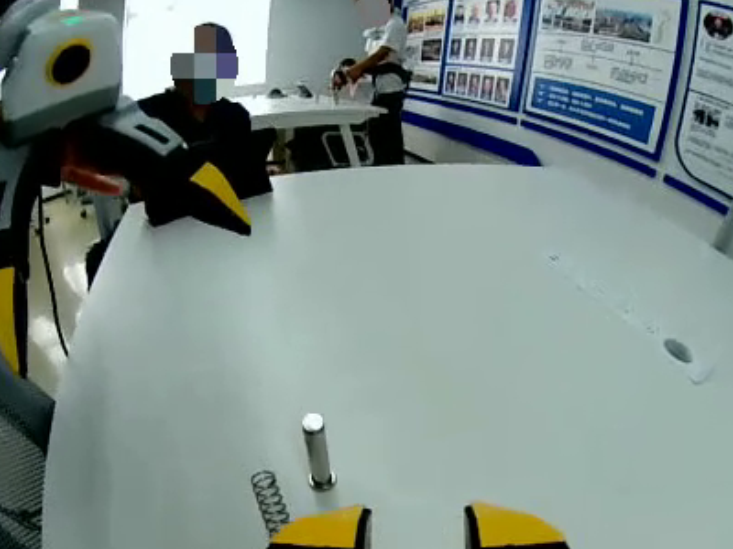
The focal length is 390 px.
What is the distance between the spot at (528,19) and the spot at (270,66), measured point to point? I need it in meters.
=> Roughly 2.905m
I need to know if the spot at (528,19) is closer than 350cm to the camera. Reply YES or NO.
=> YES
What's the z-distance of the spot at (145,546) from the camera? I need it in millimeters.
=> Roughly 157mm
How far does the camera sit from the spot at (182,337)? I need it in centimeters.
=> Roughly 32.6cm
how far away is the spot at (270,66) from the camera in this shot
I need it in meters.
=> Roughly 4.001m
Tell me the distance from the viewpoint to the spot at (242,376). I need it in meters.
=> Roughly 0.287m
